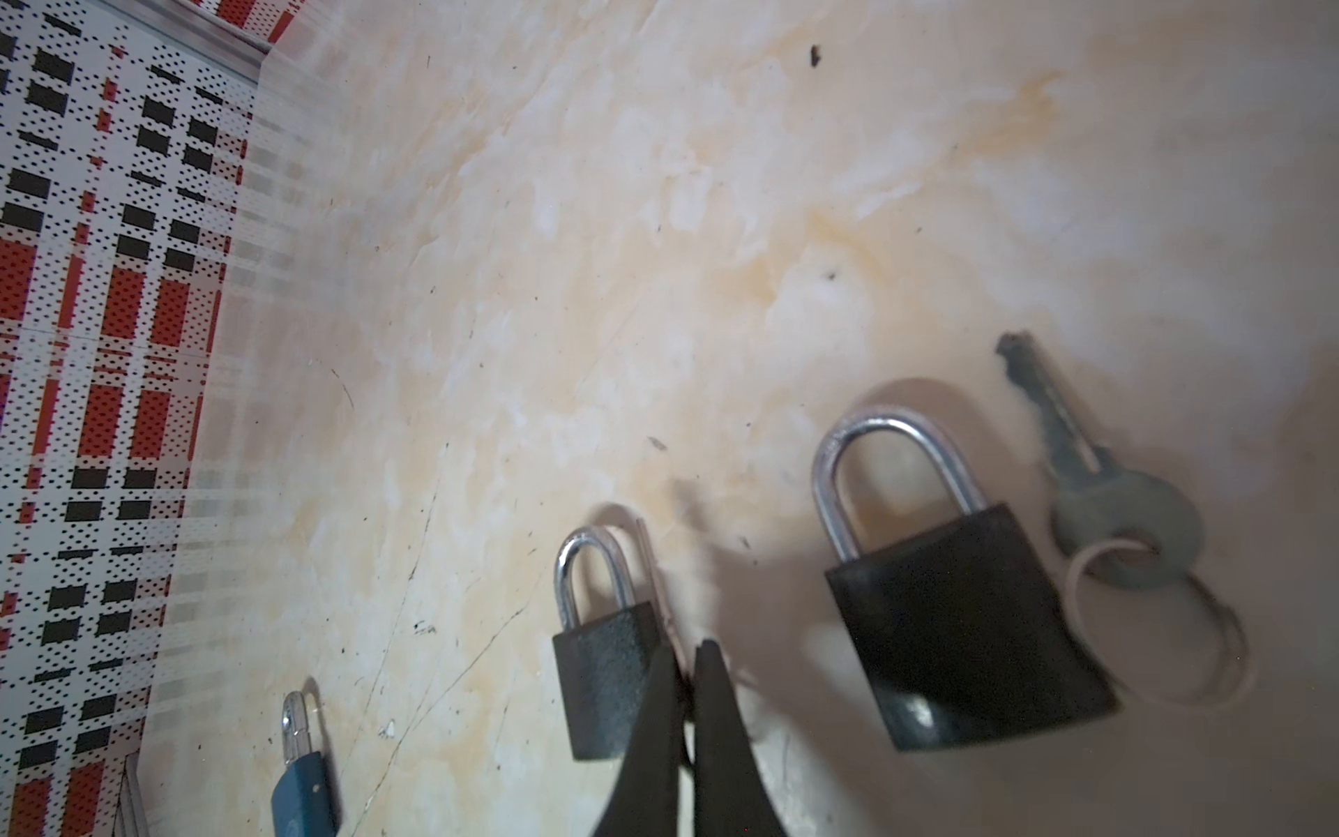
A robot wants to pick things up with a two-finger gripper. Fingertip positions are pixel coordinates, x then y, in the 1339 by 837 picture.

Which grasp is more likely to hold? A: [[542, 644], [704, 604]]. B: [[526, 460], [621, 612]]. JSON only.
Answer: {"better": "A", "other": "finger_hits_object"}

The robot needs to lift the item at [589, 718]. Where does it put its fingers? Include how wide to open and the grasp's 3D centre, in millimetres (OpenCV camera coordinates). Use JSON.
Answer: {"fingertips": [[537, 684], [709, 561]], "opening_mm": 71, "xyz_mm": [-17, 54, 122]}

